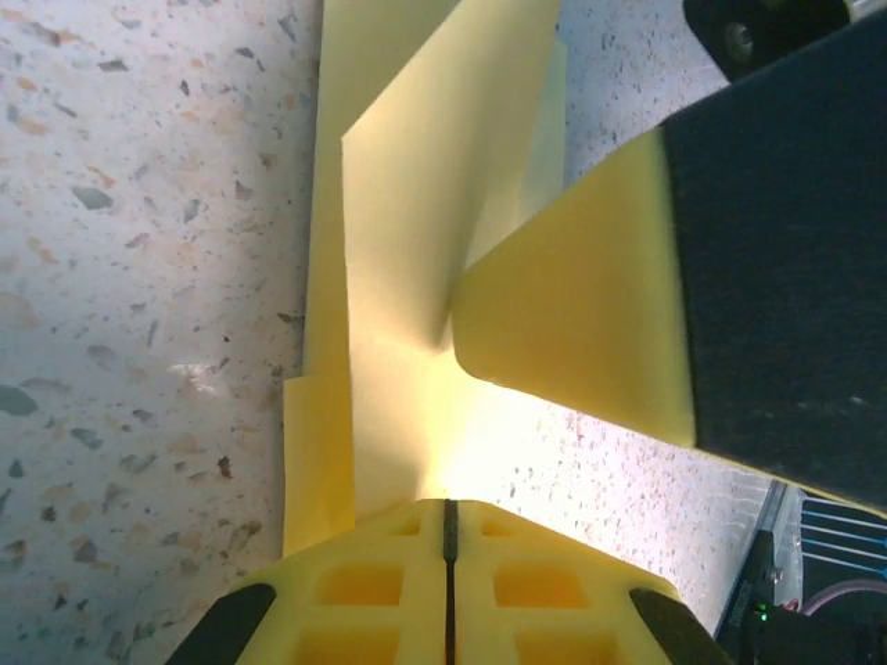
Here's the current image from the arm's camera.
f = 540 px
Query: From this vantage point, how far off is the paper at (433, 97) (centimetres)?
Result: 10.1 cm.
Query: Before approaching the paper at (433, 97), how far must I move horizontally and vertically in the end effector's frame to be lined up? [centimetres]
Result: 0.4 cm to the left, 6.6 cm up.
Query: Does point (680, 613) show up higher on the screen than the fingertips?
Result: No.
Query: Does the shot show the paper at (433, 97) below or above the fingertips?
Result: Above.
